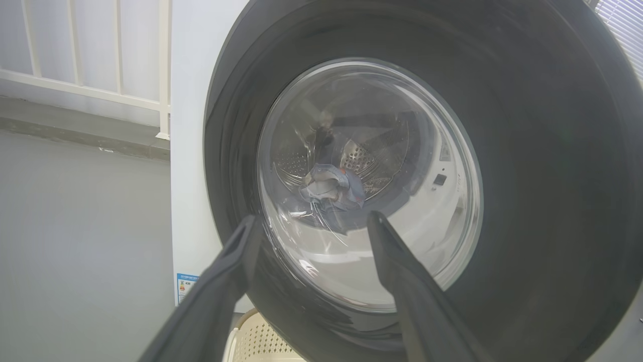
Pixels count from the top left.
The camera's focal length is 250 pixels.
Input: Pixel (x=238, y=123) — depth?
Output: That's 34.5 centimeters.
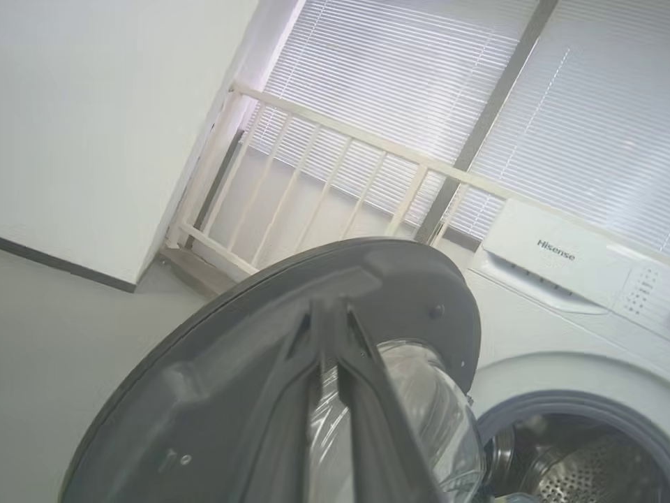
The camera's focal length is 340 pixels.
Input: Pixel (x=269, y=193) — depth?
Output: That's 149.6 centimeters.
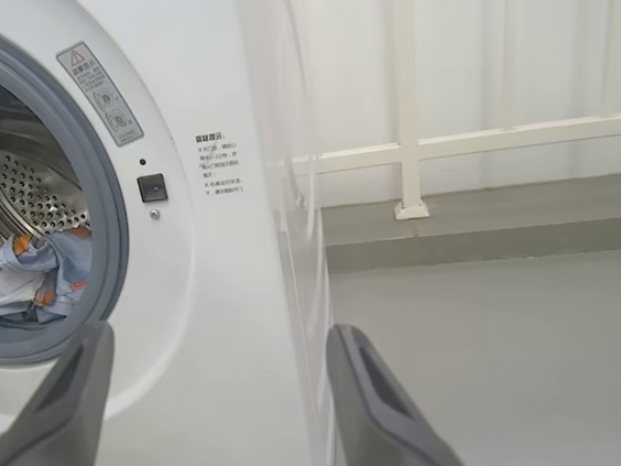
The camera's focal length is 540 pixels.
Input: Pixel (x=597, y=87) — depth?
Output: That's 111.9 centimeters.
